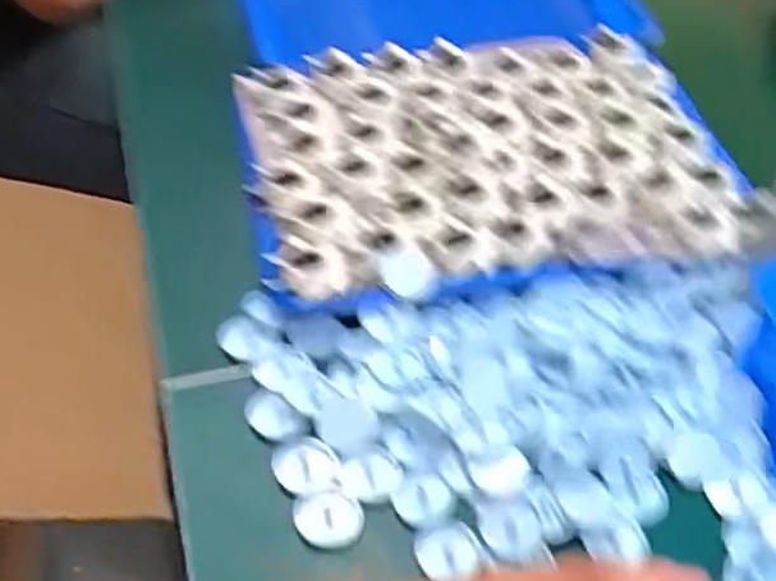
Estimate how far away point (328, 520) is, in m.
0.43
